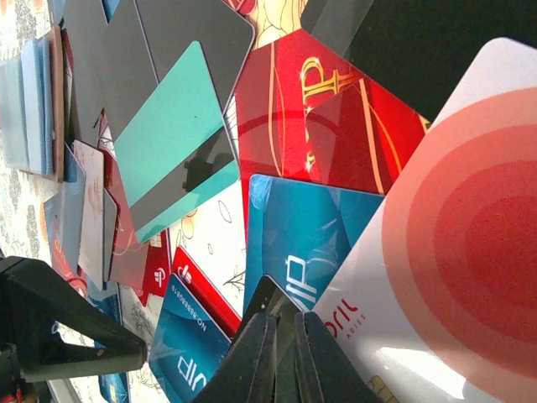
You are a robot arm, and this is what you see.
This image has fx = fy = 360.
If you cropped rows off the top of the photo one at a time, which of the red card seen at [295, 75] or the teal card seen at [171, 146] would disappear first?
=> the red card
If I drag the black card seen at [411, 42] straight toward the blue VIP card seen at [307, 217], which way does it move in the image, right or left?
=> left
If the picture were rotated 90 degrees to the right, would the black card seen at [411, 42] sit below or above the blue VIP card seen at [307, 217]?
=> below
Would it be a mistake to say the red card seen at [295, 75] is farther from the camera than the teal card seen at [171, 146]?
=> yes
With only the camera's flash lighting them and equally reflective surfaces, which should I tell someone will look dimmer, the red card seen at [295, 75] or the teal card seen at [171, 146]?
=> the teal card
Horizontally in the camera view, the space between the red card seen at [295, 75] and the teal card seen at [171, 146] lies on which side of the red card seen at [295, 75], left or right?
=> left
